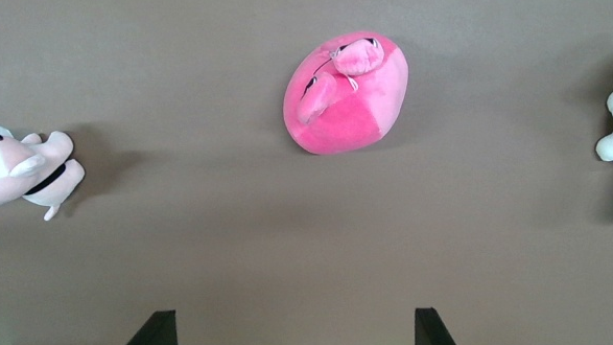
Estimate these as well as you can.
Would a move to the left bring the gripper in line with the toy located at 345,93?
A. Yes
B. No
B. No
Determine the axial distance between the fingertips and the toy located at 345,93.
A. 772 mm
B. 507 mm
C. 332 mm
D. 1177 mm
C. 332 mm
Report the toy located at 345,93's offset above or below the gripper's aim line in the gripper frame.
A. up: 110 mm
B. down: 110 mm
A. up: 110 mm
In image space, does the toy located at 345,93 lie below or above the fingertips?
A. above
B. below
A. above
